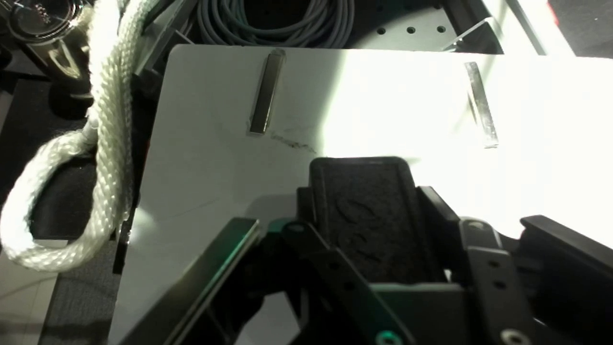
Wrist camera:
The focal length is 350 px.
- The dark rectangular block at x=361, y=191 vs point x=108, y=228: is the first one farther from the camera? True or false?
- false
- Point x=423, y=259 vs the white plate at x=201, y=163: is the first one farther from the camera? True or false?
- false
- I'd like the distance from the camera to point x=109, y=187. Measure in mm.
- That's 238 mm.
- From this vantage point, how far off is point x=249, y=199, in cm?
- Somewhere near 21.4 cm.
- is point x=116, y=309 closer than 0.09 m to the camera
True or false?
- false
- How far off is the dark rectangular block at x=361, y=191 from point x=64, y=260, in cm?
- roughly 22.0 cm
